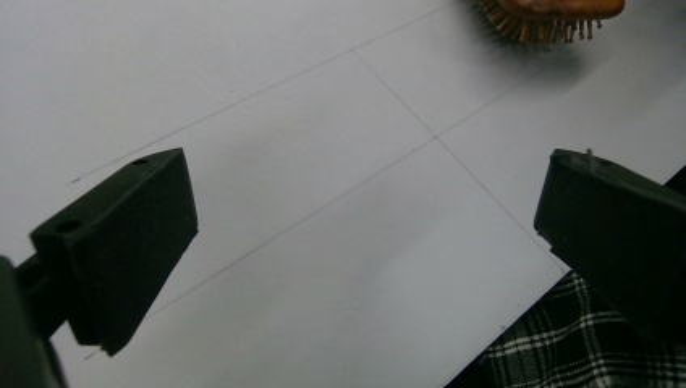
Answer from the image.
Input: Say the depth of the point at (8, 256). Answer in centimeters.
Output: Roughly 17.8 centimeters.
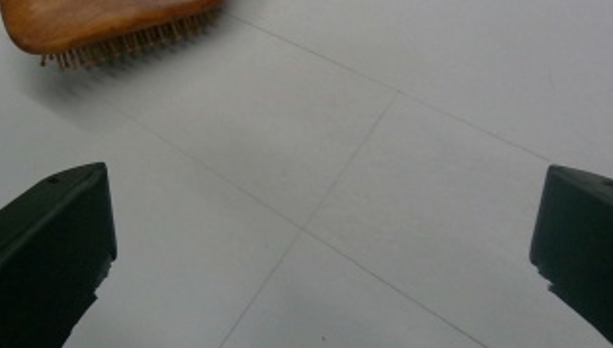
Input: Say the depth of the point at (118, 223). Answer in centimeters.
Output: Roughly 21.6 centimeters.
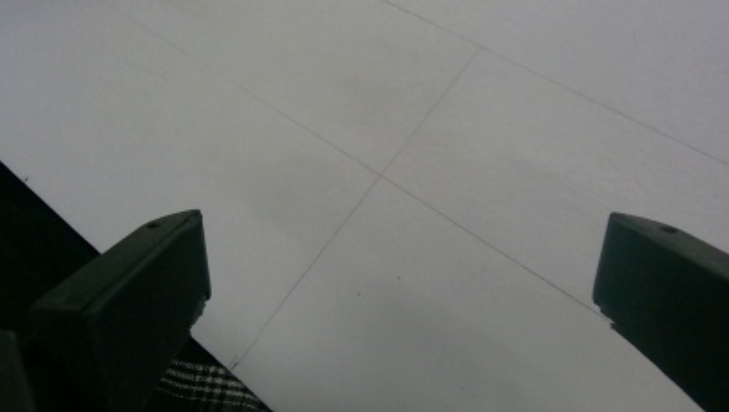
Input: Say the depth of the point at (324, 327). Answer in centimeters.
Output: Roughly 17.0 centimeters.
